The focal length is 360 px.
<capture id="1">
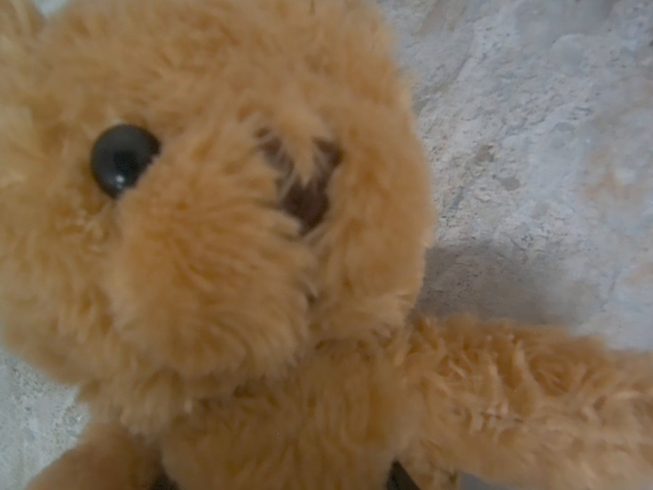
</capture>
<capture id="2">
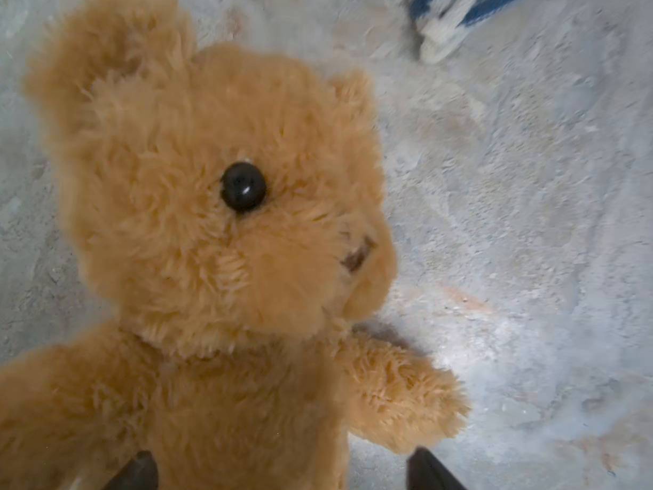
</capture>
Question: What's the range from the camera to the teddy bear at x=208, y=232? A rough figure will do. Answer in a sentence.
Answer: Its depth is about 97 millimetres.

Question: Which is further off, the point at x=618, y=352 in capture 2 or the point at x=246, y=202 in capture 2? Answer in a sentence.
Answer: The point at x=618, y=352 in capture 2 is more distant.

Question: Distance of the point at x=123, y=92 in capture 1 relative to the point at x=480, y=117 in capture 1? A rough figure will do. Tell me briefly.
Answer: ~120 millimetres

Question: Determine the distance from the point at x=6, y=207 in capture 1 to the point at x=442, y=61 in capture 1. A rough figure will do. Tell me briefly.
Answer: Around 143 millimetres.

